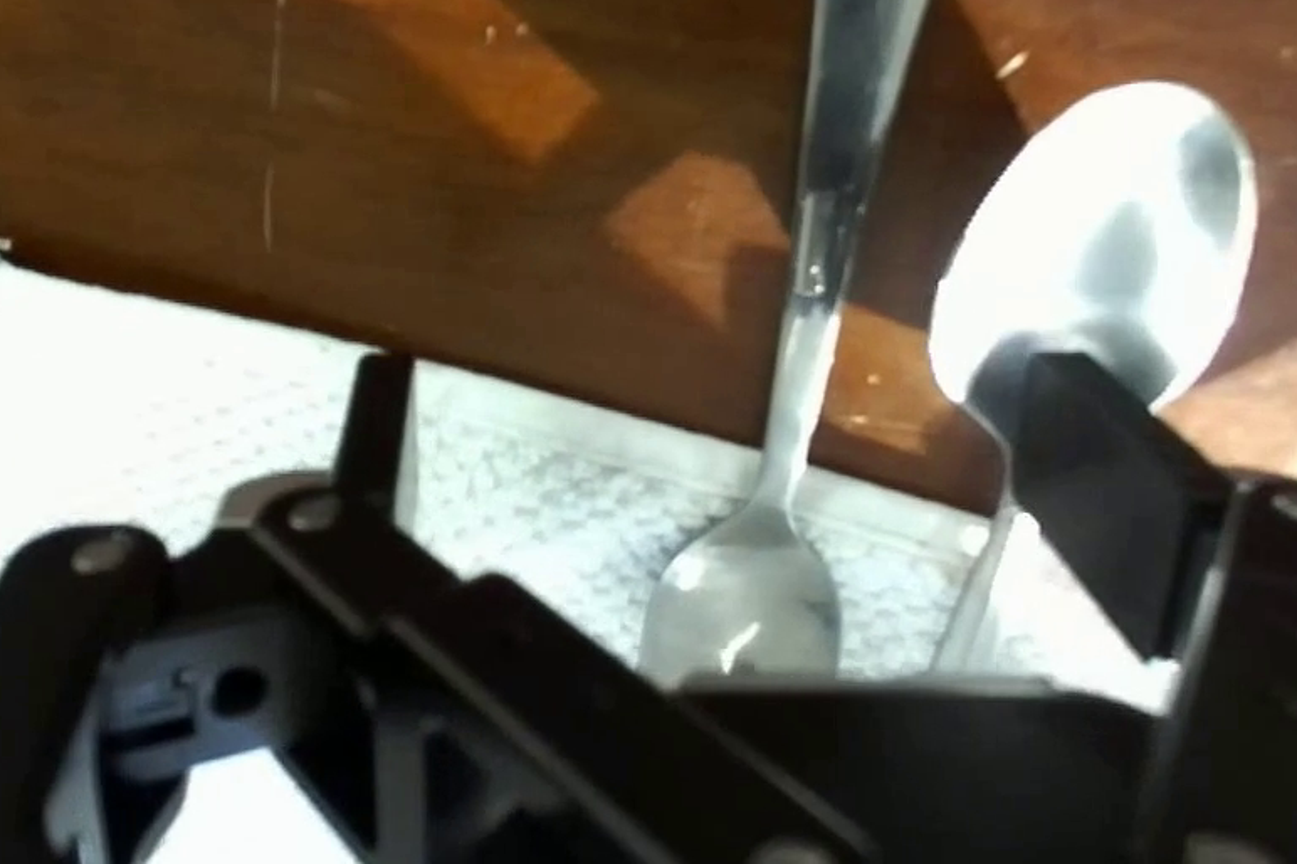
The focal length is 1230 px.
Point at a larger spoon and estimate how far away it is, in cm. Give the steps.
Location: (1099, 232)
Edge pixels: (965, 408), (1240, 132)
Size in the image = √((1240 − 965)² + (408 − 132)²) = 390 px
True size ≈ 4.7 cm
Depth = focal length × true size ÷ size in the image = 1230 × 4.7 ÷ 390 = 14.8 cm
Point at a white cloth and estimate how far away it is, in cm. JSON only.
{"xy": [116, 379], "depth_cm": 18.9}
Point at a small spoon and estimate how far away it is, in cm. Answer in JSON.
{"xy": [820, 278], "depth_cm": 16.9}
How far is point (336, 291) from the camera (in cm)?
18.2
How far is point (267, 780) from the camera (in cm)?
22.4
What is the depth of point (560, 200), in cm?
17.0
